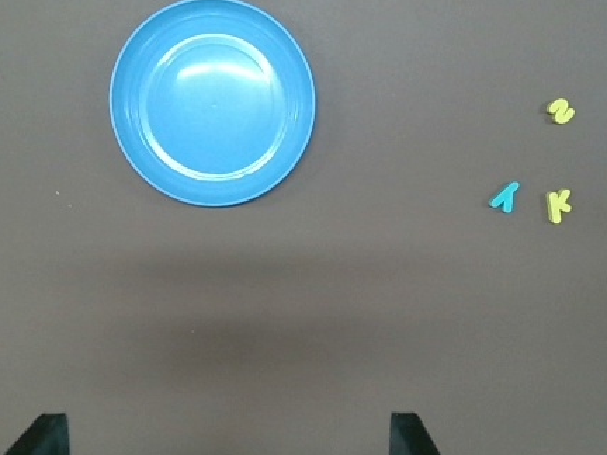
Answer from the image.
### How far left/right must the TCP travel to sit in line with the blue plate @ (212, 86)?
left: 4.2 cm

### Distance the end effector must still advance to draw even with the blue plate @ (212, 86)?
38.5 cm

